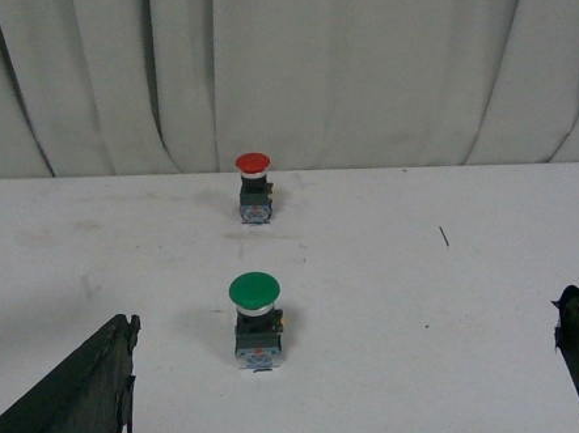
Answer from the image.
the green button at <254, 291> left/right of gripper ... left
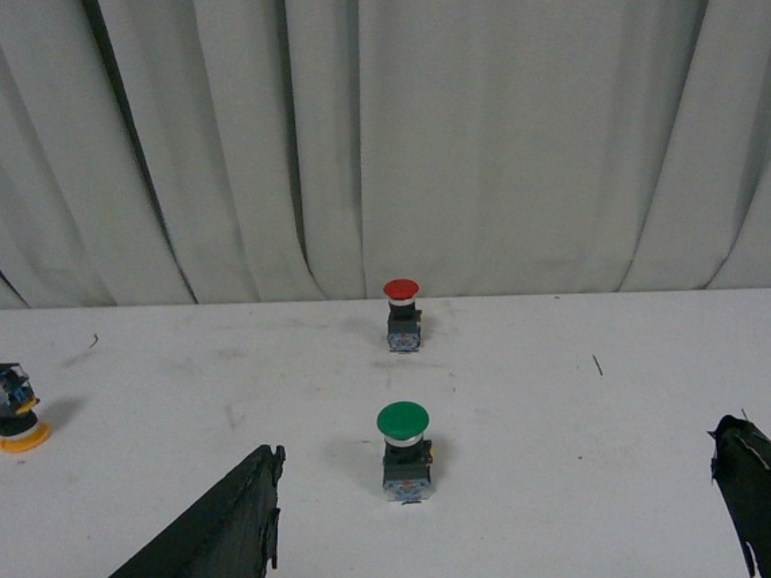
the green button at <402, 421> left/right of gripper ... left
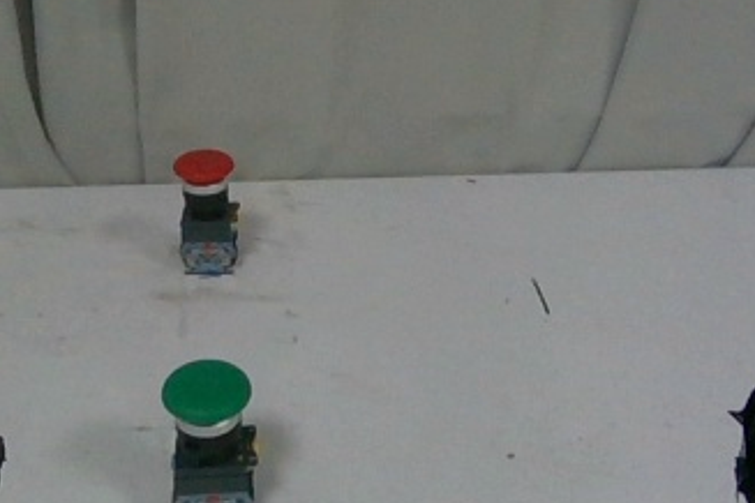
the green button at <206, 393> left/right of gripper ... left
